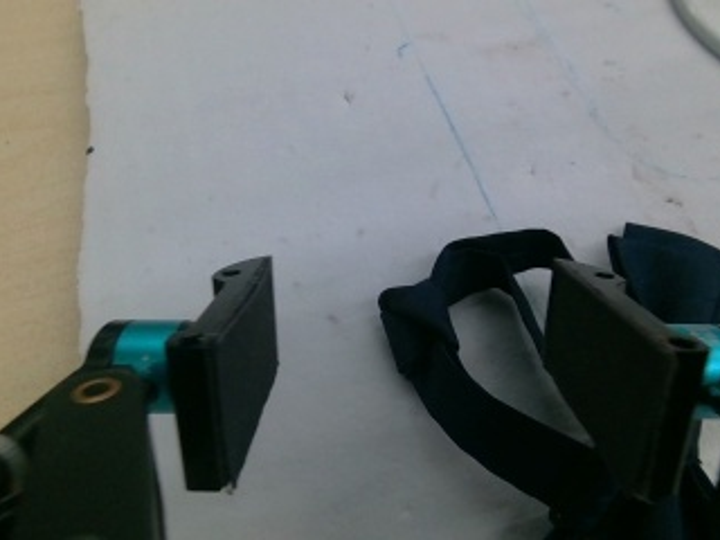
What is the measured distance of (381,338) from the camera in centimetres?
14.5

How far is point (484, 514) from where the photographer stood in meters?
0.12

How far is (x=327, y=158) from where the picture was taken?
0.576 ft

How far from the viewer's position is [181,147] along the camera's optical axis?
180mm

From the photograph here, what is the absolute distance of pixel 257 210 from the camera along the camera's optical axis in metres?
0.17

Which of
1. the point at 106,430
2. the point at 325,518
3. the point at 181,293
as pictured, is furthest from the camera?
the point at 181,293

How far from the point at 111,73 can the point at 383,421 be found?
0.17 meters

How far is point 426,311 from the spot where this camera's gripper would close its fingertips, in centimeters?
1.8

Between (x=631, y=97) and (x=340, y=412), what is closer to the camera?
(x=340, y=412)

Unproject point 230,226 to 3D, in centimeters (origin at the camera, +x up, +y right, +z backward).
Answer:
(1.5, -4.3, -16.4)

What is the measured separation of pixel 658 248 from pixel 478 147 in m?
0.07

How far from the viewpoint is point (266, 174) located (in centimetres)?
17.3

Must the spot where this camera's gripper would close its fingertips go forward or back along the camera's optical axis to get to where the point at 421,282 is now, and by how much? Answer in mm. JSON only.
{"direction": "forward", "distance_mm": 23}

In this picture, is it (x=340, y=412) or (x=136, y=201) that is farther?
(x=136, y=201)

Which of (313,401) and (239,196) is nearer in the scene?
(313,401)

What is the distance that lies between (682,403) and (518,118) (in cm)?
13.8

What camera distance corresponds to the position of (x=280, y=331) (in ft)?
0.48

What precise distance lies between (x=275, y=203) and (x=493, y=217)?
0.07m

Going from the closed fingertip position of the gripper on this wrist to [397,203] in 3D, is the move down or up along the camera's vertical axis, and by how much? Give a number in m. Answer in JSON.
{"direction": "up", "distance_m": 0.030}

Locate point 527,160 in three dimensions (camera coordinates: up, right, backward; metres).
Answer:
(0.039, 0.060, -0.173)

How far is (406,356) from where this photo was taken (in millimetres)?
133

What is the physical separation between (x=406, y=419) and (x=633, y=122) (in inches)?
5.44

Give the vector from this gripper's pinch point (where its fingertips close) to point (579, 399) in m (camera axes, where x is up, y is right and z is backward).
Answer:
(-0.016, 0.030, 0.024)

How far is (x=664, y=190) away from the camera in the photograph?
0.545ft

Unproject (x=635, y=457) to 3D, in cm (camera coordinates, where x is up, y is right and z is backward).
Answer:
(-2.8, 4.1, -7.2)

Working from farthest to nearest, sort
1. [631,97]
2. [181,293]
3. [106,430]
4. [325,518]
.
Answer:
[631,97] → [181,293] → [325,518] → [106,430]

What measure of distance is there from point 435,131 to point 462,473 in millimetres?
117
